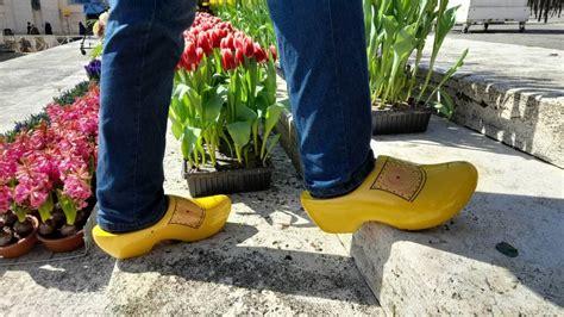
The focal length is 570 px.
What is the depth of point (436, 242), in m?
1.032
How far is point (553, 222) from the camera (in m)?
1.085
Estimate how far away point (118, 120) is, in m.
1.049
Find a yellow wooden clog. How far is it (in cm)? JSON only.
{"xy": [398, 197], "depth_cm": 104.0}
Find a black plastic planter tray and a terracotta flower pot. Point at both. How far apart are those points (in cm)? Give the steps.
Black plastic planter tray: pixel (227, 180), depth ≈ 146.3 cm
Terracotta flower pot: pixel (63, 242), depth ≈ 154.1 cm
Offset across the image ≈ 47.9 cm
Depth offset = 154.1 − 146.3 = 7.8 cm
Straight-line distance = √(offset across the image² + depth offset²) = √(47.9² + 7.8²) = 48.5 cm
